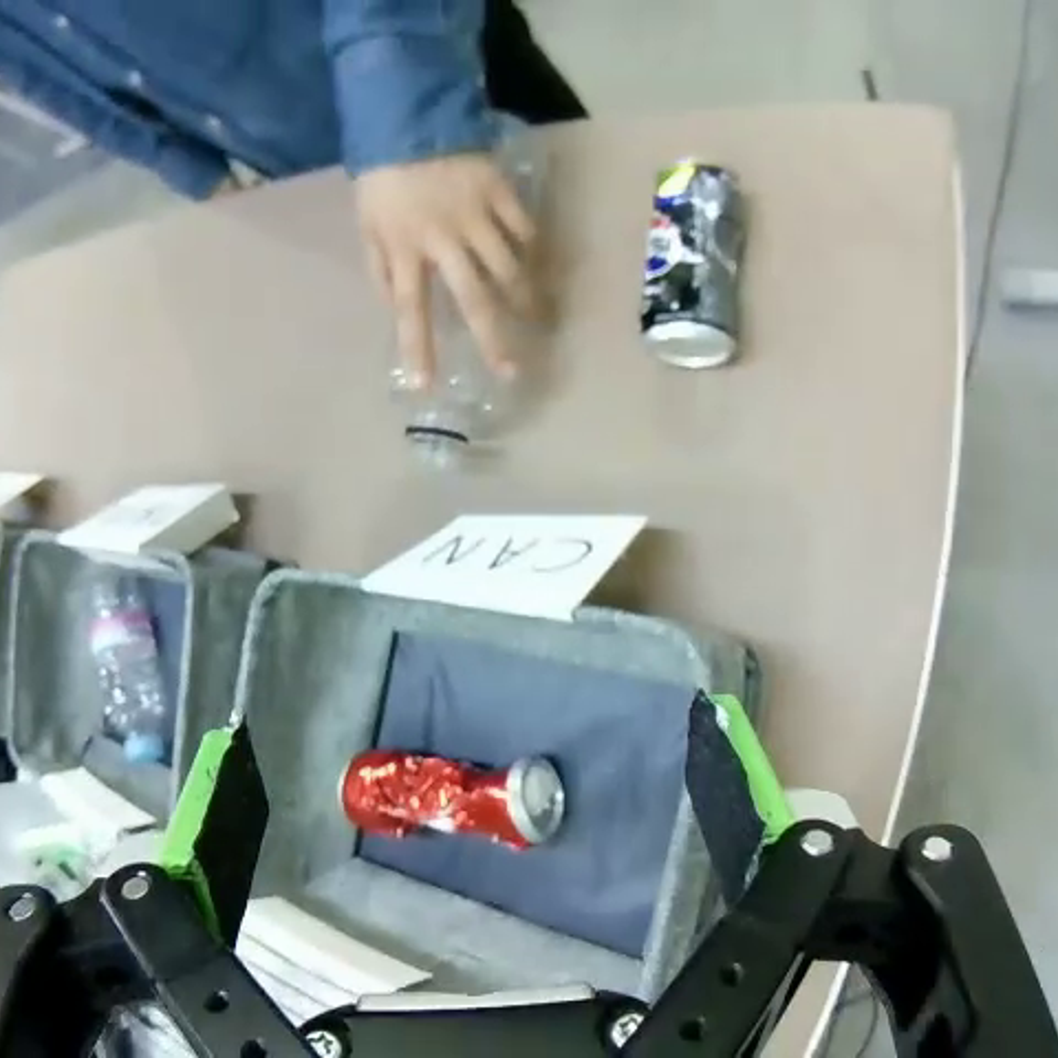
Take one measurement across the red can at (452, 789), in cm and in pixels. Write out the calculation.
Actual span ≈ 4.5 cm
Opposite edges: (450, 835), (454, 758)
Span in pixels = √((454 − 450)² + (835 − 758)²) = 77 px
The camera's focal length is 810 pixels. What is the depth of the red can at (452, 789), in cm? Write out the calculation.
Depth = focal length × actual span ÷ span in pixels = 810 × 4.5 ÷ 77 = 47.3 cm
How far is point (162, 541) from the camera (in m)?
0.570
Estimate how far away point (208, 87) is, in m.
0.566
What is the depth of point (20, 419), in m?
0.927
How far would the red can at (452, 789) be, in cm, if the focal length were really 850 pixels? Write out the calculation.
Depth = focal length × actual span ÷ span in pixels = 850 × 4.5 ÷ 77 = 49.7 cm
